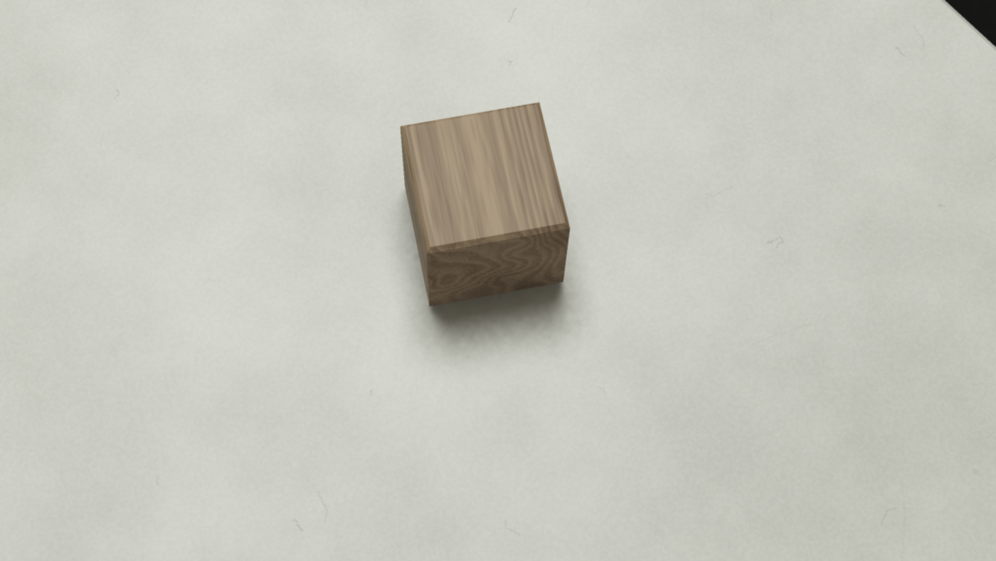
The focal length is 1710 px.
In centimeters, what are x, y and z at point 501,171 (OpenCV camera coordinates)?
(0.1, -2.2, 35.0)

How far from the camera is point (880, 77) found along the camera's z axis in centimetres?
39.4

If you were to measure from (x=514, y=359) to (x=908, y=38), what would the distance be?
0.122m

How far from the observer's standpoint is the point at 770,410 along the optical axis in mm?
362

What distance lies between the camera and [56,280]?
37.1 centimetres

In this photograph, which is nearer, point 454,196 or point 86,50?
point 454,196

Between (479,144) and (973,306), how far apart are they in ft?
0.373

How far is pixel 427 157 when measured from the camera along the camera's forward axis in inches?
13.81

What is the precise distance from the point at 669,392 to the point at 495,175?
2.35 inches

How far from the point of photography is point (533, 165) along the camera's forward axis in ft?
1.150

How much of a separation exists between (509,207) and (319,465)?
0.218ft

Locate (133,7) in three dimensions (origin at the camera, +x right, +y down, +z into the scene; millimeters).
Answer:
(-85, -63, 398)

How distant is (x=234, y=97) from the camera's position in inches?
15.32

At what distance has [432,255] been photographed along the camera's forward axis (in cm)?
34.5

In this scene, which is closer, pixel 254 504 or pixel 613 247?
pixel 254 504

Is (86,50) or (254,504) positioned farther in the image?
(86,50)

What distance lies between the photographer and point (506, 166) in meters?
0.350

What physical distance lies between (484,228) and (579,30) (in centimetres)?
7.4

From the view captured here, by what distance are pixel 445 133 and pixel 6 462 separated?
0.372 feet

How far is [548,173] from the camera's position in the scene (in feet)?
1.148

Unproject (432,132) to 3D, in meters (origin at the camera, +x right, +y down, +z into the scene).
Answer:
(-0.013, -0.031, 0.353)
